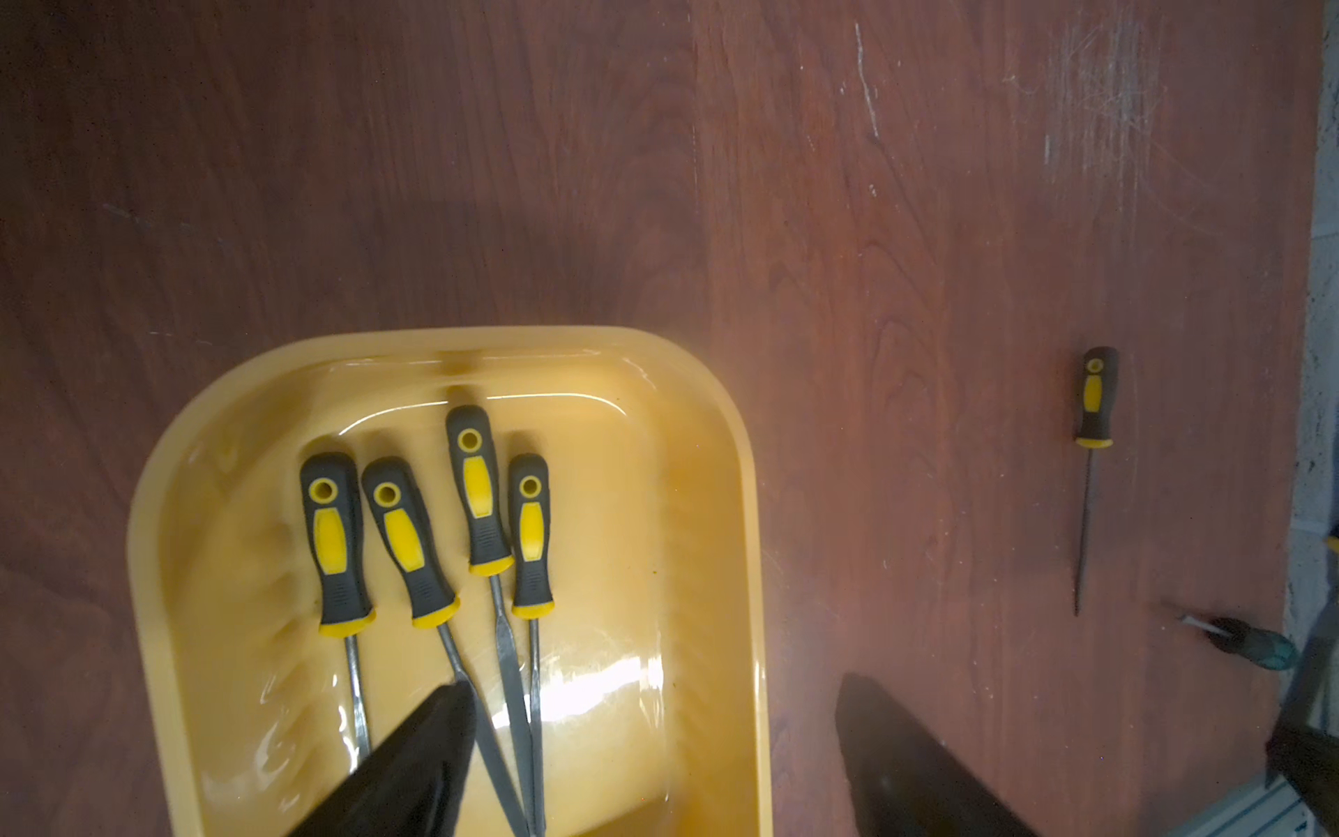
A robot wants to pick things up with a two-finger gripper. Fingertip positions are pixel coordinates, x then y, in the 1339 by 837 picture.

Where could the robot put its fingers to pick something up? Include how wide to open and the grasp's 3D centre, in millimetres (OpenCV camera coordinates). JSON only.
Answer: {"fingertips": [[1082, 340], [1091, 459]], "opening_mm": 78, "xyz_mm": [291, -20, 318]}

